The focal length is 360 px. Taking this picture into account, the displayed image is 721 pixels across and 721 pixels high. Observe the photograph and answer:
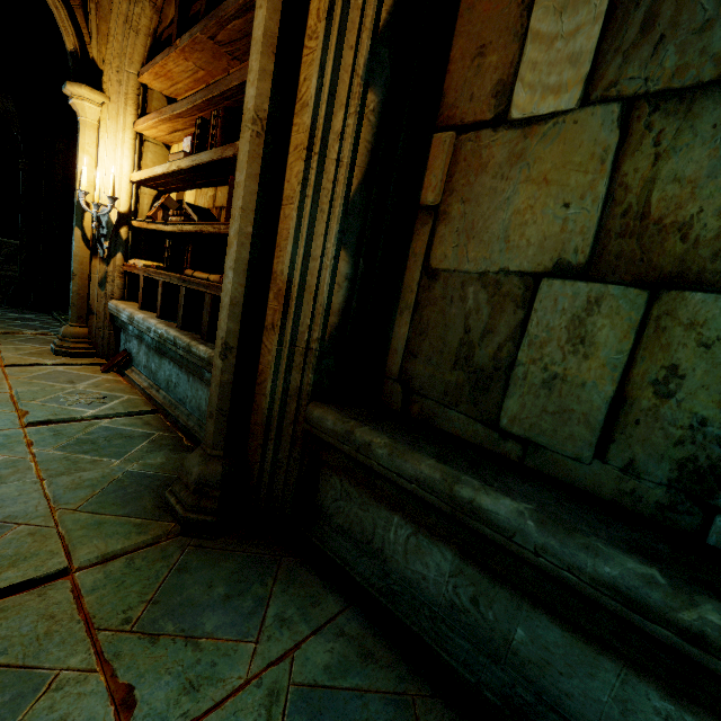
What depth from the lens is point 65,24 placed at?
405cm

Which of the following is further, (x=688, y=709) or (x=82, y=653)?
(x=82, y=653)

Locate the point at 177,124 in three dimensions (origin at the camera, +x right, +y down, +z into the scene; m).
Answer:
(-1.98, -2.55, 3.89)

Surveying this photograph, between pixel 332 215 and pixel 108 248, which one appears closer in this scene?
pixel 332 215

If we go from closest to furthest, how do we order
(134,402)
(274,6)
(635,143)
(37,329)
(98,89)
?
(635,143)
(274,6)
(134,402)
(98,89)
(37,329)

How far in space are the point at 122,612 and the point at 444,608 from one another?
1404mm

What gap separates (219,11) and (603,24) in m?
3.00

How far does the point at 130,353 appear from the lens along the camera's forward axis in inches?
181

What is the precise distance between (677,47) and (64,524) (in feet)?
11.4

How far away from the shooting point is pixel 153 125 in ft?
13.4

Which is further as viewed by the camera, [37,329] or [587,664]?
[37,329]

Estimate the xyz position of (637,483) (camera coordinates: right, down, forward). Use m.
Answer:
(1.11, 0.50, 1.45)

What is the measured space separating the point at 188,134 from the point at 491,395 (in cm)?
413

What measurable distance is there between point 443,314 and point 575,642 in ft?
4.91

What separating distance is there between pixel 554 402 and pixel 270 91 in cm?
205

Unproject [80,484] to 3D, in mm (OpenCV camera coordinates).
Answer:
(-1741, 774, 2242)

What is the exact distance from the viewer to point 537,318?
1693mm

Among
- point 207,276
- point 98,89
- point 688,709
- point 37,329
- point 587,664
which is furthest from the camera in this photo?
point 37,329

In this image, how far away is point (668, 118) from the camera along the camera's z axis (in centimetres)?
138

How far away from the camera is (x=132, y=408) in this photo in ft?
11.4

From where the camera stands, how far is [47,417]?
2.98 metres

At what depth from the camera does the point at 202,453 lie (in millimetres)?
2176

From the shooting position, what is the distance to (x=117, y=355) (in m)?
4.59
